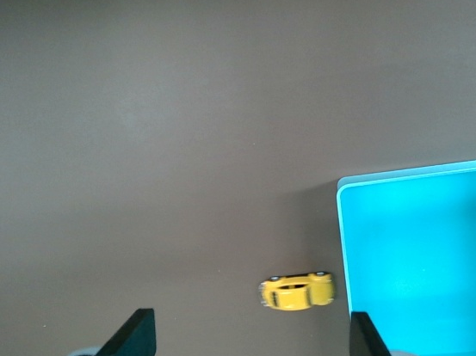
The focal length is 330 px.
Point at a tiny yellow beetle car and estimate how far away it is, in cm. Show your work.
Position in the image: (293, 292)
Opposite edges: (260, 295), (333, 288)
Size in the image = √((333 − 260)² + (295 − 288)²) = 73 px
Real size ≈ 11.2 cm
Depth = focal length × real size / size in the image = 330 × 11.2 / 73 = 50.6 cm
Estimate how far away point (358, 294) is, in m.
0.513
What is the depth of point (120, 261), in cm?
53.4
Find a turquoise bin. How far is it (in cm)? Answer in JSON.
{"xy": [446, 242], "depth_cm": 48.4}
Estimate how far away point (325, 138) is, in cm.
46.6
